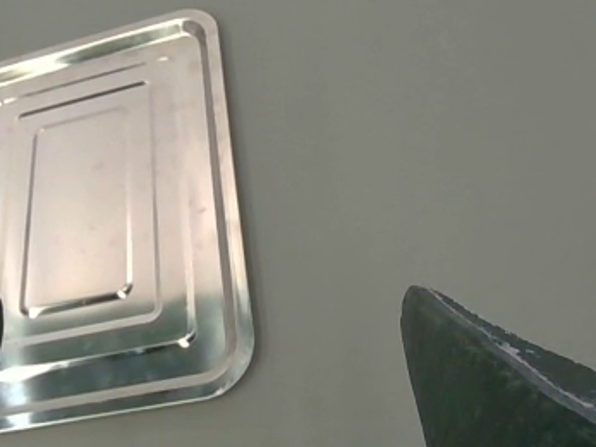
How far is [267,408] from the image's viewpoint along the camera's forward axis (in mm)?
409

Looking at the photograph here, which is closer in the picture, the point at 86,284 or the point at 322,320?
the point at 322,320

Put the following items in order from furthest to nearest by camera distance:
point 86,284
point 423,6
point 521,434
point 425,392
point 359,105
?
point 423,6, point 359,105, point 86,284, point 425,392, point 521,434

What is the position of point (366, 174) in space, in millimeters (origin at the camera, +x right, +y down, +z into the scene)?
(47, -34, 477)

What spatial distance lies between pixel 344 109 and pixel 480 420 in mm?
413

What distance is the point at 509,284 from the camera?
0.42 m

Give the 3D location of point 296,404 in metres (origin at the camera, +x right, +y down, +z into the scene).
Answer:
(-0.002, 0.108, 0.407)

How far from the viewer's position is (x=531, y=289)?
418 millimetres

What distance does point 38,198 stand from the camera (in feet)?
1.71

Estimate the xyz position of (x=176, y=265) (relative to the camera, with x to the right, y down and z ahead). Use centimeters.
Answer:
(-8.6, 2.9, 46.8)

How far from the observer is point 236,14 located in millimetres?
580

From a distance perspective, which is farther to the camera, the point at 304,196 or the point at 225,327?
the point at 304,196

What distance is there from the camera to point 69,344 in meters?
0.45

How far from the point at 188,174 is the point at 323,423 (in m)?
0.21

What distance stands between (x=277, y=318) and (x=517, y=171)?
184 mm

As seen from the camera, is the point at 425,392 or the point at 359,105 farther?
the point at 359,105

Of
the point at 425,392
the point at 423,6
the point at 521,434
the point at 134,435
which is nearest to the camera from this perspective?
the point at 521,434

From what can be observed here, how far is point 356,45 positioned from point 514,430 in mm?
470

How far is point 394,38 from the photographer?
533 mm

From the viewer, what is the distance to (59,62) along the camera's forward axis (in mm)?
588

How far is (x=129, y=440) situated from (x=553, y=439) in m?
0.37

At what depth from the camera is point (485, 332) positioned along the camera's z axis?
0.385 feet

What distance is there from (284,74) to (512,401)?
1.512 feet
